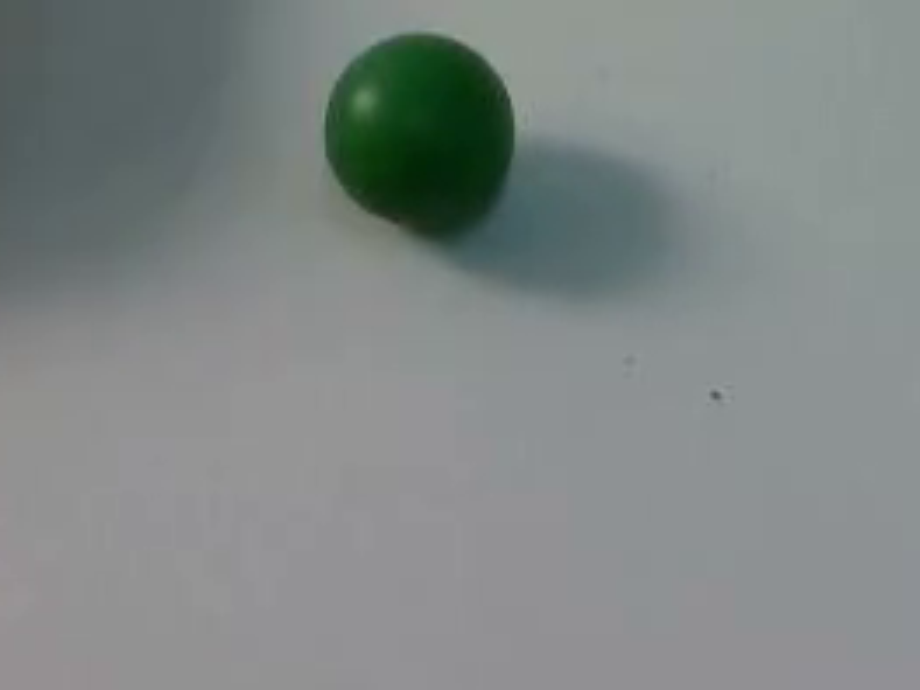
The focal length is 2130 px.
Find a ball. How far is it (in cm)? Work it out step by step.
Position in the image: (418, 131)
Edges: (333, 86), (508, 174)
Span in pixels = √((508 - 333)² + (174 - 86)²) = 196 px
Real span ≈ 4.4 cm
Depth = focal length × real span / span in pixels = 2130 × 4.4 / 196 = 47.8 cm
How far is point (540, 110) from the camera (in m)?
0.523
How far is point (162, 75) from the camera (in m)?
0.531
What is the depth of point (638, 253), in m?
0.492
